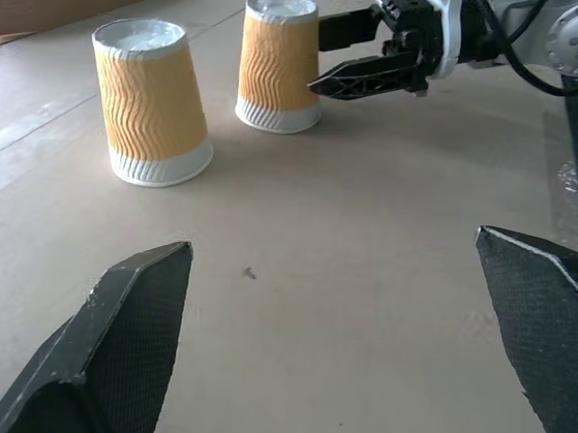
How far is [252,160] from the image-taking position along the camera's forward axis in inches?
11.75

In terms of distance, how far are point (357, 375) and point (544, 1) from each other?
27.5 cm

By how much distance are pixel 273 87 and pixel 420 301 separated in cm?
19.1

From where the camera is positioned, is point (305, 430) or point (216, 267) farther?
point (216, 267)

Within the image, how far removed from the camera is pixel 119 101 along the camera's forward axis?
0.246m

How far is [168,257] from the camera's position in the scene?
0.085 m

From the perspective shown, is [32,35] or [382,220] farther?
[32,35]

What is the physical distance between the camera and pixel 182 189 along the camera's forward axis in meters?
0.270

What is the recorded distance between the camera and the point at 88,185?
0.888 ft

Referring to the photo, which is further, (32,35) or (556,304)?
(32,35)

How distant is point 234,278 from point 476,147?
0.224 meters

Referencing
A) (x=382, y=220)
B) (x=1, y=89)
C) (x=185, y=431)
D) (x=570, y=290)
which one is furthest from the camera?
(x=1, y=89)

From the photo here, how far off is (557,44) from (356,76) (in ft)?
0.485

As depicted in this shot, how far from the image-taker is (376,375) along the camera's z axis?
0.585 feet

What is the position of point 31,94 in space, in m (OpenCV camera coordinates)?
(-0.225, -0.107, 0.359)

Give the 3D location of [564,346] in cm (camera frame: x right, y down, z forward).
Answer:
(4.5, 2.1, 6.5)

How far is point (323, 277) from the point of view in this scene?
21.8 cm

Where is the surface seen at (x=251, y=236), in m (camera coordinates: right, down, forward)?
(-0.022, 0.012, 0.239)

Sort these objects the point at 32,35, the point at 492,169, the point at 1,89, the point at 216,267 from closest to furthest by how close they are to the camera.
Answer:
the point at 216,267, the point at 492,169, the point at 1,89, the point at 32,35

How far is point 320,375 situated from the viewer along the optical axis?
178mm

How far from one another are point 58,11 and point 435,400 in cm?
52.7

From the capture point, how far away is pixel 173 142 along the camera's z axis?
0.863 feet

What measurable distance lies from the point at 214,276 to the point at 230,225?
0.040 meters
